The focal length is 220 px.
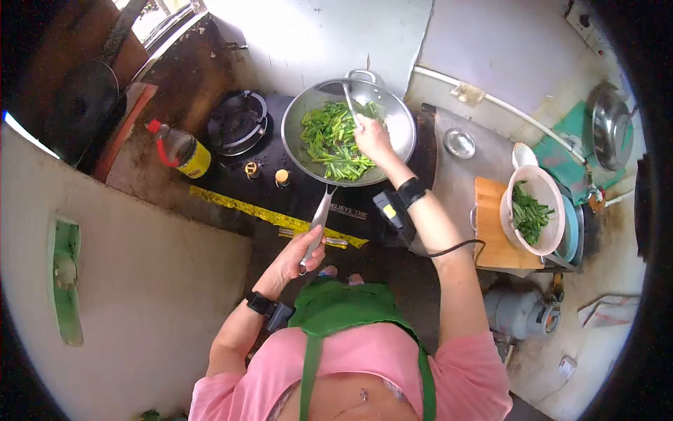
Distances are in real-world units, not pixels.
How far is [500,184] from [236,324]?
84.0cm

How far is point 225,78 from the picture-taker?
0.660 meters

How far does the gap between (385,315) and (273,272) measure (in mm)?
313

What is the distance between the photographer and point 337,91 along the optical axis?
584 mm

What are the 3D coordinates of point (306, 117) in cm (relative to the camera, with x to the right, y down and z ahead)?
(-4.6, -26.5, 58.8)

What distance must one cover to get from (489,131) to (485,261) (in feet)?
1.674

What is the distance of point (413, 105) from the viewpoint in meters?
0.674

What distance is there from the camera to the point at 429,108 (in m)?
0.649

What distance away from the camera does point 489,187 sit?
0.540 meters

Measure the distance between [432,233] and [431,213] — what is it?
0.105ft

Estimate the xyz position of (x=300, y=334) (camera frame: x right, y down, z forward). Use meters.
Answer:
(-0.028, 0.162, 0.242)

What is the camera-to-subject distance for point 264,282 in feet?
1.253

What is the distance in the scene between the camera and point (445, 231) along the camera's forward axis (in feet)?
1.013

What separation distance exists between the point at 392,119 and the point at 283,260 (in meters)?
0.472

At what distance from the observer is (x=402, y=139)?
0.541 metres

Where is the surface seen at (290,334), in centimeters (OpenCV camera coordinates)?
(-4.2, 16.2, 24.4)

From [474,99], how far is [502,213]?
36.5 cm

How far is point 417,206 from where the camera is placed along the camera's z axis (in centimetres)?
31.8
